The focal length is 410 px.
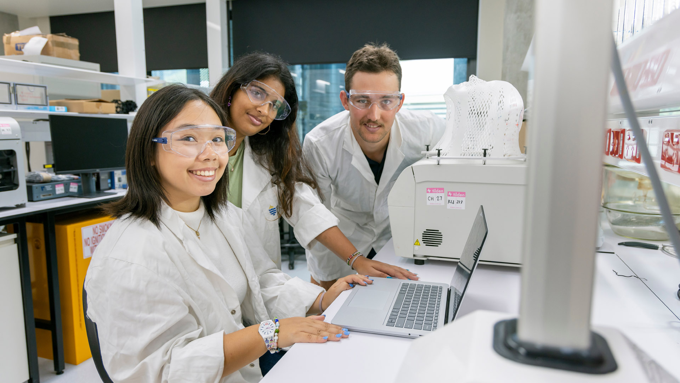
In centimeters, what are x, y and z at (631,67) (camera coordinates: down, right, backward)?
(-38, 89, -124)

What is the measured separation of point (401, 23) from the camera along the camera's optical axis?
408cm

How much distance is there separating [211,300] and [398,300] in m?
0.53

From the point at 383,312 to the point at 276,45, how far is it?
4.02 metres

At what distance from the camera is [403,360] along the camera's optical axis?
0.37 m

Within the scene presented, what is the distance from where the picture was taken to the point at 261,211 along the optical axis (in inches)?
65.6

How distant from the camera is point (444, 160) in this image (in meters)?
1.57

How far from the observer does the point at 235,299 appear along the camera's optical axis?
1.23 metres

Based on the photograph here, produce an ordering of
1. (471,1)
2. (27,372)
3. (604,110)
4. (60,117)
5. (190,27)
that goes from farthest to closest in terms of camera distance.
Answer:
(190,27), (471,1), (60,117), (27,372), (604,110)

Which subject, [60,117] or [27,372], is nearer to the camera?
[27,372]

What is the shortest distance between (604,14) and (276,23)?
15.3 ft

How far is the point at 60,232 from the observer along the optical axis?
2.41 meters

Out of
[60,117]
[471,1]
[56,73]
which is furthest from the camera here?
[471,1]

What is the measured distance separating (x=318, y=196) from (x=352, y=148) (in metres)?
0.32

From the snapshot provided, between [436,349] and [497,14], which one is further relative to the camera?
[497,14]

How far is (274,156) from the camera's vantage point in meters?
1.73

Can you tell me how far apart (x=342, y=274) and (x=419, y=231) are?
33.8 inches

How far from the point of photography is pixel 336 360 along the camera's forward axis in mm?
901

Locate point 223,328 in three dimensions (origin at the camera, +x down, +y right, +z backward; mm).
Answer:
(382, -324, -1136)

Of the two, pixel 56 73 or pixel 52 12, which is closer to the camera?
pixel 56 73

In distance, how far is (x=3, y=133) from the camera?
2.19 meters

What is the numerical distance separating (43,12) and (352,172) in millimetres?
5499

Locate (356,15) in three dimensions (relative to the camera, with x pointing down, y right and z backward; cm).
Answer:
(-182, 17, -423)
